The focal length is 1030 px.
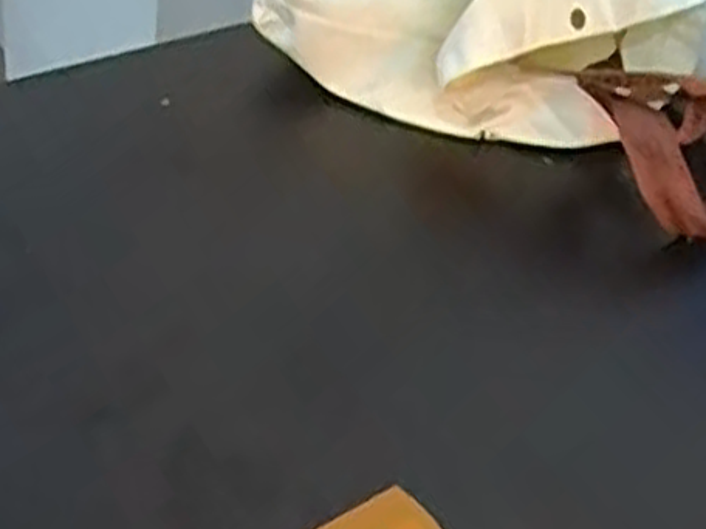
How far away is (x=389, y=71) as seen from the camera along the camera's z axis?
625 millimetres

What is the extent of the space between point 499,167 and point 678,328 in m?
0.139

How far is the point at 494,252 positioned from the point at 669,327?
0.107 meters

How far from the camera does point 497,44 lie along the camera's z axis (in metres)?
0.583

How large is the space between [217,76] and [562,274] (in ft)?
0.793

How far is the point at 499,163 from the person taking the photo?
641mm

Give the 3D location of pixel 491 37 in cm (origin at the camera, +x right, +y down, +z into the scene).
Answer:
(7.6, -12.6, 58.1)

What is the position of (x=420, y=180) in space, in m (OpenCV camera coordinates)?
(0.041, -0.052, 0.642)

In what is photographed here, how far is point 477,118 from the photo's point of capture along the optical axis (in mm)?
618

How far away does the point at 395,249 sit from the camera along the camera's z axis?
2.084 feet

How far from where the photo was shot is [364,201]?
0.637m

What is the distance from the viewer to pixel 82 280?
484 millimetres

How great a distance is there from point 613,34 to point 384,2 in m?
0.145

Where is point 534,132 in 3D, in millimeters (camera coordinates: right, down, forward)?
(108, -80, 631)

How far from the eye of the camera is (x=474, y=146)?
0.641m

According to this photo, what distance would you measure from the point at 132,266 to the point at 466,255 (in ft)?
0.737

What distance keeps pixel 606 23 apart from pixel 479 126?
0.336ft

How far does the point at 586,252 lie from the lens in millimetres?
631
